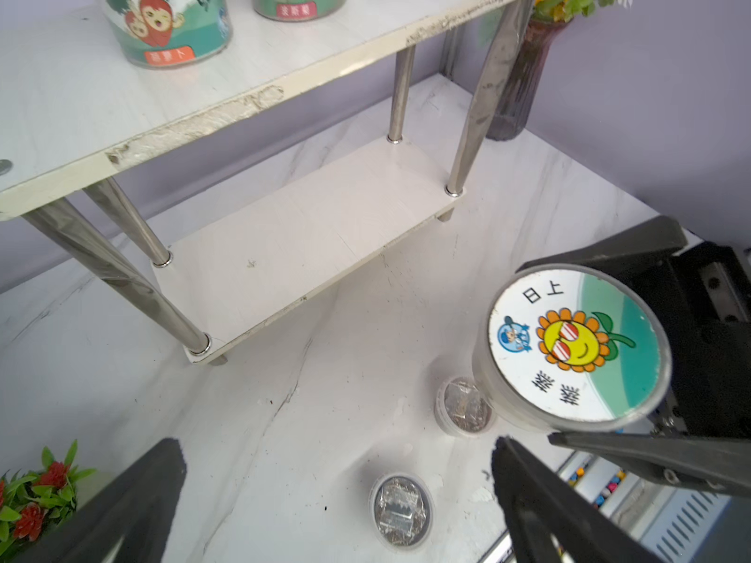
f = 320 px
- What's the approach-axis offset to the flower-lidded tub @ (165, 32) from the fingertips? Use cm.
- 18.9 centimeters
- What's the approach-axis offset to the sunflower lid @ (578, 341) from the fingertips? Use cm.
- 6.9 centimeters
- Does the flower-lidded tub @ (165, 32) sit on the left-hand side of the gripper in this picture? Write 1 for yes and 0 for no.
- 1
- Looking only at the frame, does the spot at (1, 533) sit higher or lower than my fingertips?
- lower
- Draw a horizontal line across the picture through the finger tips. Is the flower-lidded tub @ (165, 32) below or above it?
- above
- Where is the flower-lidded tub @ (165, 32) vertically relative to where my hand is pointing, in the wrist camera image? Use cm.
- up 12.9 centimeters
